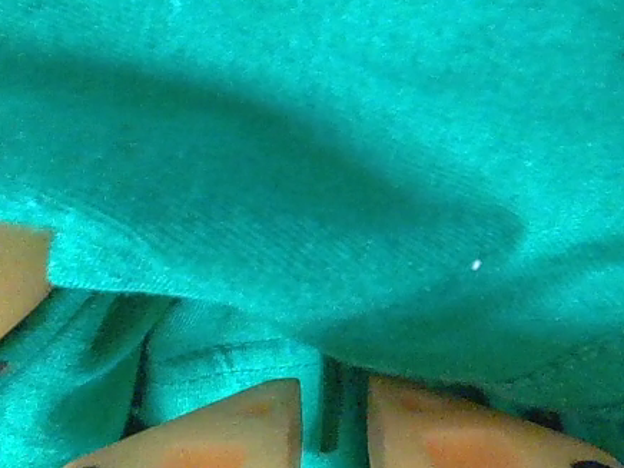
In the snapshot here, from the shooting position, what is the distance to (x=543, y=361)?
0.081m

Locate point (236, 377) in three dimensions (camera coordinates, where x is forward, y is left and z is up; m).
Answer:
(0.096, 0.012, -0.024)

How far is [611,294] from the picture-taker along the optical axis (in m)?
0.077

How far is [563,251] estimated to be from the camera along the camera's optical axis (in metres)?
0.077

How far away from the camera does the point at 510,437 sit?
71mm

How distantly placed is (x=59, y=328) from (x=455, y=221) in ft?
0.188

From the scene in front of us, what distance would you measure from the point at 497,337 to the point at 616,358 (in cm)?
1.6

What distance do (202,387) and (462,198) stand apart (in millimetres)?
54

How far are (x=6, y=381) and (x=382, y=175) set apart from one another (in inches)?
2.28

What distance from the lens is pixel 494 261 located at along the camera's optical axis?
0.258 ft

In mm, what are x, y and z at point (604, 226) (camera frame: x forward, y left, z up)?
(75, -40, 1)

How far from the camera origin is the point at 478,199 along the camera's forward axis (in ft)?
0.254

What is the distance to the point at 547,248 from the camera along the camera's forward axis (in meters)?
0.078

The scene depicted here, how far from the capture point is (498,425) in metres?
0.073

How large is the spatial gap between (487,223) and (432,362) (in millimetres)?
22

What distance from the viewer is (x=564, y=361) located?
0.263 ft

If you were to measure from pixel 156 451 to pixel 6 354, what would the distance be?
0.024 metres

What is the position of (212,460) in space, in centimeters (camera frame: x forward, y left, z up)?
(7.2, 1.2, -2.8)
